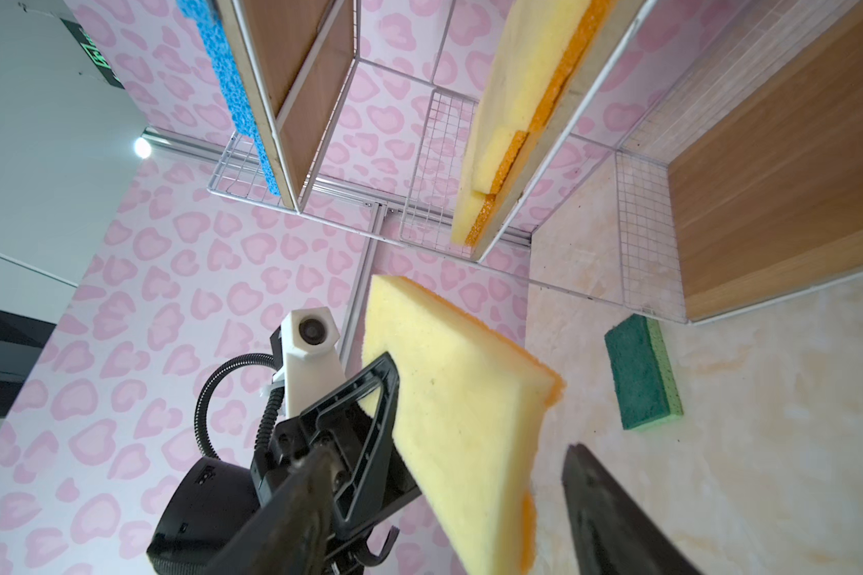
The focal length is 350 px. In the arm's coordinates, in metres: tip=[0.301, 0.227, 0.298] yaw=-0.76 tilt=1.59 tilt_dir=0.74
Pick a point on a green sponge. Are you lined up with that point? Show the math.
Green sponge: pixel (648, 396)
Going straight down, the gripper lands: right of the image
Gap right in the image ≈ -0.115 m
Gap up in the image ≈ 0.224 m
Image right, in the arm's axes = (cos(yaw), sin(yaw)) = (cos(-0.76), sin(-0.76)) = (0.725, -0.689)
Image up, in the arm's axes = (-sin(yaw), cos(yaw)) = (0.689, 0.725)
Move = gap right × image right + gap up × image up = -0.115 × (0.725, -0.689) + 0.224 × (0.689, 0.725) = (0.071, 0.242) m
Goal = tip + move = (0.301, 0.227) + (0.071, 0.242) = (0.372, 0.469) m
Length of the move = √(0.071² + 0.242²) = 0.252 m
Lined up (within 0.02 m)? 0.252 ≥ 0.02, so no
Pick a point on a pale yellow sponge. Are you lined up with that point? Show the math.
Pale yellow sponge: pixel (477, 392)
Going straight down, the gripper lands: right of the image
Gap right in the image ≈ 0.006 m, after correcting for the viewing angle (in raw pixels, the point is left of the landing spot)
Gap up in the image ≈ 0.024 m
Image right, in the arm's axes = (cos(yaw), sin(yaw)) = (cos(-0.76), sin(-0.76)) = (0.725, -0.689)
Image up, in the arm's axes = (-sin(yaw), cos(yaw)) = (0.689, 0.725)
Move = gap right × image right + gap up × image up = 0.006 × (0.725, -0.689) + 0.024 × (0.689, 0.725) = (0.021, 0.013) m
Goal = tip + move = (0.301, 0.227) + (0.021, 0.013) = (0.322, 0.240) m
Length of the move = √(0.021² + 0.013²) = 0.025 m
Lined up (within 0.02 m)? 0.025 ≥ 0.02, so no
